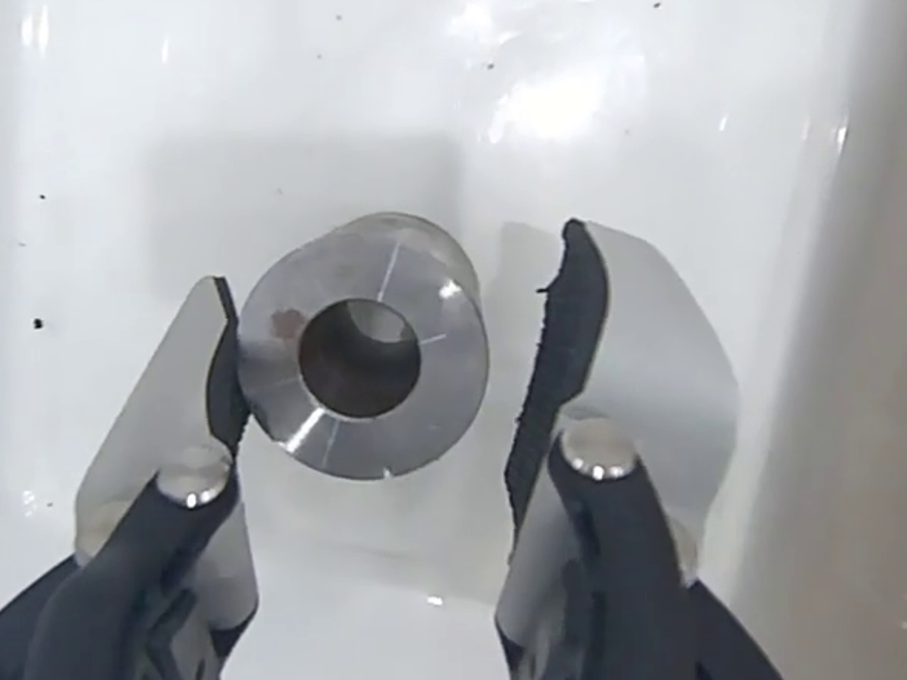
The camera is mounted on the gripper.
**How much jaw opening does the steel sleeve require?**
It's about 0.037 meters across.

**Looking at this photo, what's the depth of the steel sleeve?**
Roughly 0.116 meters.

